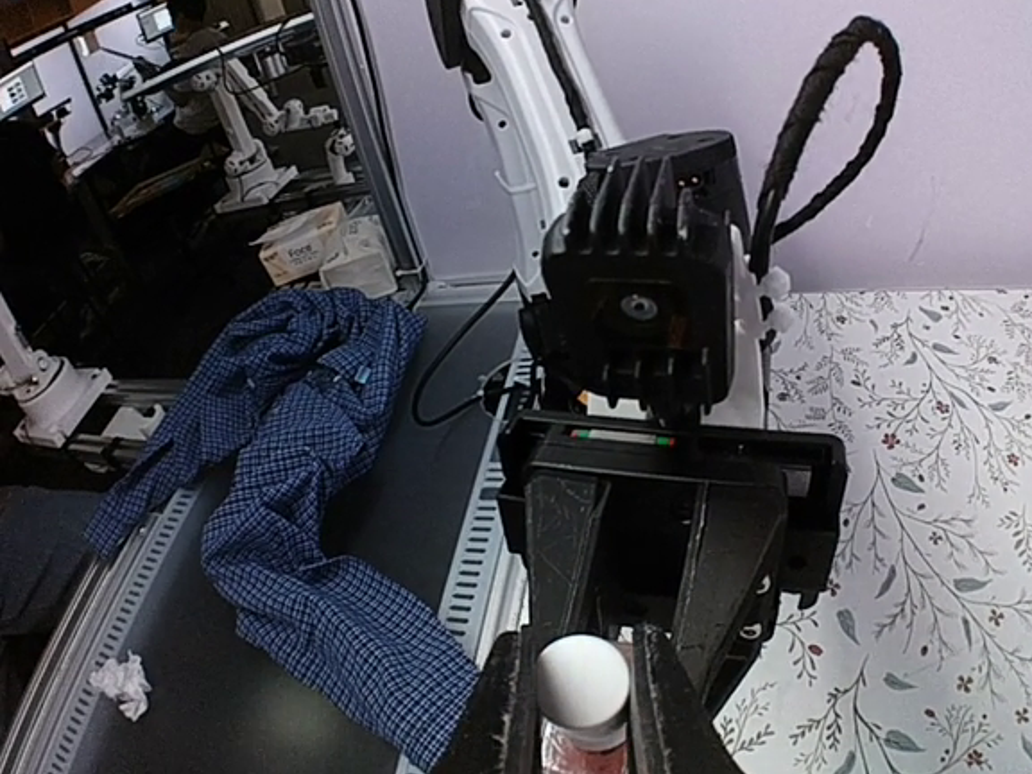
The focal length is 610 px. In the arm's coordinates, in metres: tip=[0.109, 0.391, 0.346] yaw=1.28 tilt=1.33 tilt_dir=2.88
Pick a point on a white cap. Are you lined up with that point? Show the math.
White cap: pixel (583, 670)
Where the gripper would land if lowered vertically: (583, 657)
Offset right in the image ≈ 0.002 m
Offset up in the image ≈ -0.006 m
Image right, in the arm's axes = (cos(yaw), sin(yaw)) = (cos(1.28), sin(1.28)) = (0.287, 0.958)
Image up, in the arm's axes = (-sin(yaw), cos(yaw)) = (-0.958, 0.287)
Move = offset right × image right + offset up × image up = 0.002 × (0.287, 0.958) + (-0.006) × (-0.958, 0.287) = (0.006, 0.000) m
Goal = tip + move = (0.109, 0.391) + (0.006, 0.000) = (0.115, 0.391) m
Distance to move = √(0.006² + 0.000²) = 0.006 m
Lined up (within 0.02 m)? 0.006 < 0.02, so yes
